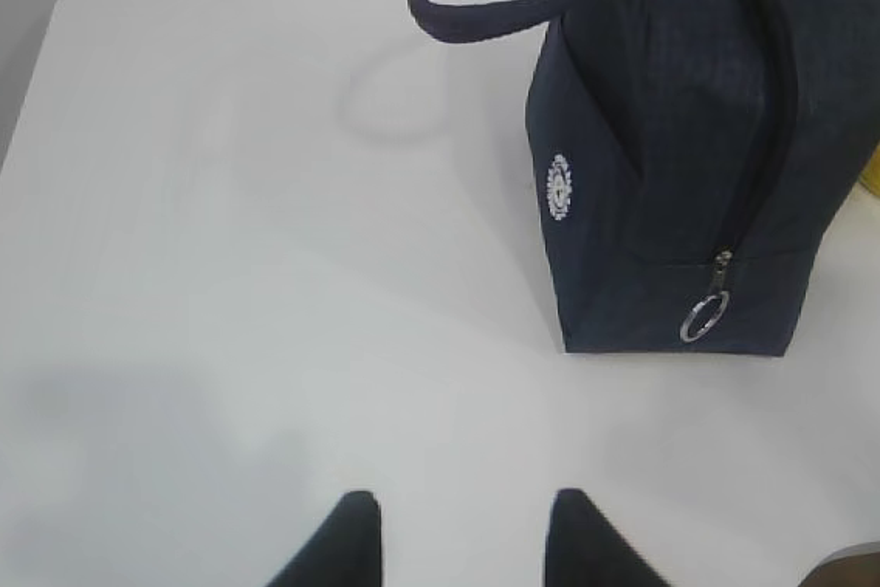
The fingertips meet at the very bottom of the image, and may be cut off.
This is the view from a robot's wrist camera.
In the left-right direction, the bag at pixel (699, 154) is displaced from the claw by 10.9 centimetres right.
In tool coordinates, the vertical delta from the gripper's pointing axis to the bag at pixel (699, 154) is 3.1 centimetres up.
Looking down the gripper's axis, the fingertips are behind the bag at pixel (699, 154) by 25.8 centimetres.
